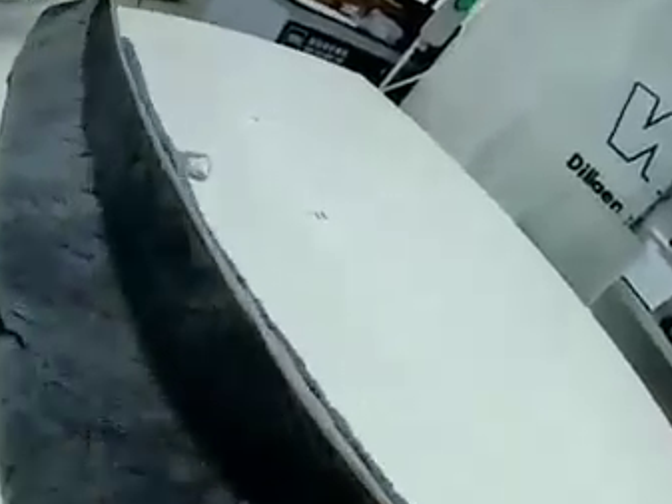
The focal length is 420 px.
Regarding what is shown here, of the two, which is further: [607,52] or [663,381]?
[607,52]

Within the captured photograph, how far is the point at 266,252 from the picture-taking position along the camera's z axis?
35.5 centimetres

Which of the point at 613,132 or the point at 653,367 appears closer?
the point at 653,367

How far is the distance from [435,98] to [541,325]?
8.529 ft

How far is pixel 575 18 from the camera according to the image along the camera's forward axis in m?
2.166

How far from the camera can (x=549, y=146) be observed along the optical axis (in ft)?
7.927

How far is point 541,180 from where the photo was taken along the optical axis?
246.1 centimetres

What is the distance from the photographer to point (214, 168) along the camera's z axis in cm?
41.1

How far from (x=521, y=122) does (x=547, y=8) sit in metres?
0.893

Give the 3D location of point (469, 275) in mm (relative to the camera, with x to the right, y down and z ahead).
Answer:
(173, 29, 527)

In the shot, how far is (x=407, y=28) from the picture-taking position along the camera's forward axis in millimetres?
2573

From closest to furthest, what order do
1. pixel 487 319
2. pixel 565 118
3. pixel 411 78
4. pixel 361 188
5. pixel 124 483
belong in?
1. pixel 124 483
2. pixel 487 319
3. pixel 361 188
4. pixel 565 118
5. pixel 411 78

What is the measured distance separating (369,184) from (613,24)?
8.688ft

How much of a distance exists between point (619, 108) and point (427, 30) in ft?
4.286

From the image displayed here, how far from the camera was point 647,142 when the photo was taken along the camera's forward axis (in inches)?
80.94

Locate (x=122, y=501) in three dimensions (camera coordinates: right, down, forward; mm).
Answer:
(-101, 102, 145)

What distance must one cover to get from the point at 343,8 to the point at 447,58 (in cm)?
83.4

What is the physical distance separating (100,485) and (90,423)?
0.100 ft

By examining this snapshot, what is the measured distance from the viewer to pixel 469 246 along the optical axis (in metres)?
0.603

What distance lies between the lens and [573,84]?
2271 millimetres

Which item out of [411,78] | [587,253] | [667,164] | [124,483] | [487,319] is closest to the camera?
[124,483]

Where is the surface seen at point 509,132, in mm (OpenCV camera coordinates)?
(1102, -832, 2541)

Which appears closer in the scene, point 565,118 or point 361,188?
point 361,188
